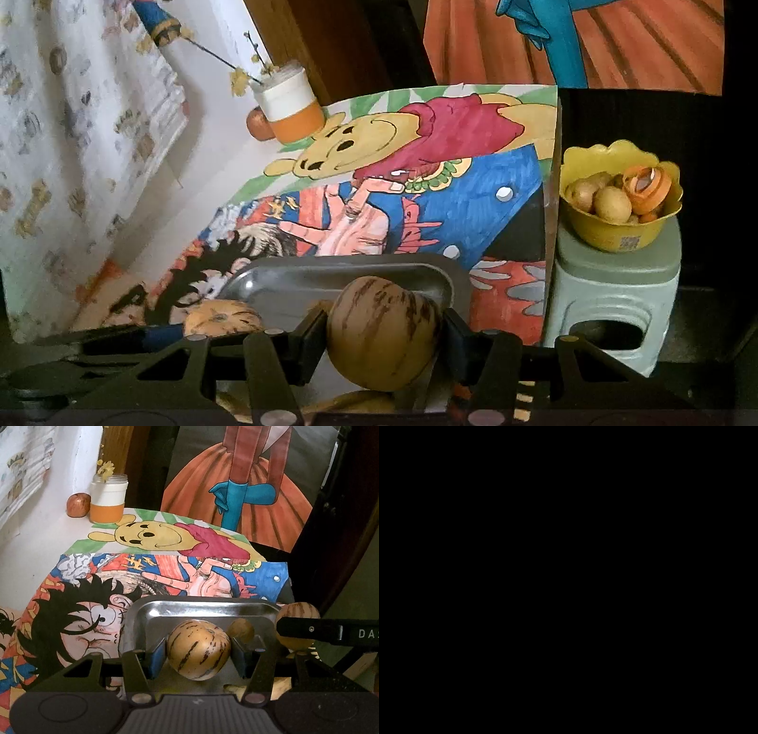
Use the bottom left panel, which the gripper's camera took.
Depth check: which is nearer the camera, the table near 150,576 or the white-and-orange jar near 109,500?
table
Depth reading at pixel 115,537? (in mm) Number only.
345
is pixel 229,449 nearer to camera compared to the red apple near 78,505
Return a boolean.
false
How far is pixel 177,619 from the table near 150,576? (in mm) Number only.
76
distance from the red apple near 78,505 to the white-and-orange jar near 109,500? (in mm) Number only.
92
